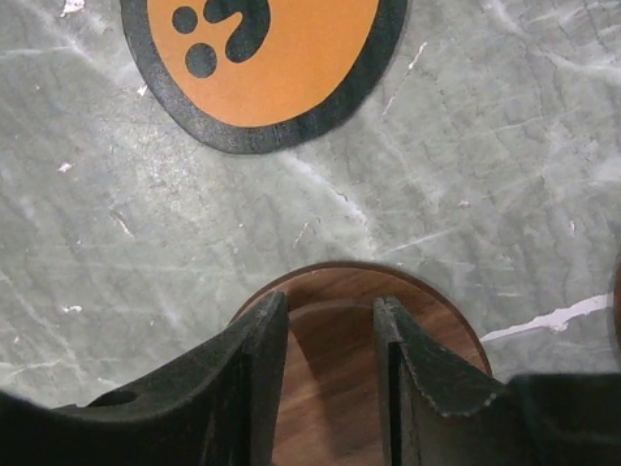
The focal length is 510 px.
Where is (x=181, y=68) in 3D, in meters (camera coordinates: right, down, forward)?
(-0.038, -0.049, 0.156)

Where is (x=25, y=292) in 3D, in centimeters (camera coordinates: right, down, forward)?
(-9.6, 2.0, 18.0)

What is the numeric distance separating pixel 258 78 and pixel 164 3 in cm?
3.5

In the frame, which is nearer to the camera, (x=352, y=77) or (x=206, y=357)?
(x=206, y=357)

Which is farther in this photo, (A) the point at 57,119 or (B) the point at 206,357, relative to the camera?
(A) the point at 57,119

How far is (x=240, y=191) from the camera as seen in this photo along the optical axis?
0.160 metres

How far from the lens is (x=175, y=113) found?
0.523 ft

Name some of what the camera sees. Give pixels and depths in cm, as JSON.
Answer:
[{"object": "round yellow-orange coaster", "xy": [264, 25], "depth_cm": 14.9}]

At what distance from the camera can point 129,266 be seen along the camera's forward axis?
0.561 feet

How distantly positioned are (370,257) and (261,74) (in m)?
0.063

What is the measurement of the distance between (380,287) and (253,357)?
6.4 centimetres

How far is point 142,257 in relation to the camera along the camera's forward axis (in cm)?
17.0

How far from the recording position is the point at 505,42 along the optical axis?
0.139 m

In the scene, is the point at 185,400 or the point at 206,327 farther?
the point at 206,327

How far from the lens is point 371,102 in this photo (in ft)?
0.487

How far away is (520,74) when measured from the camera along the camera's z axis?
14.0 cm

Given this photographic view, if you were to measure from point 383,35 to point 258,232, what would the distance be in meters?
0.069

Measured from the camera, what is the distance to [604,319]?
14.6 cm
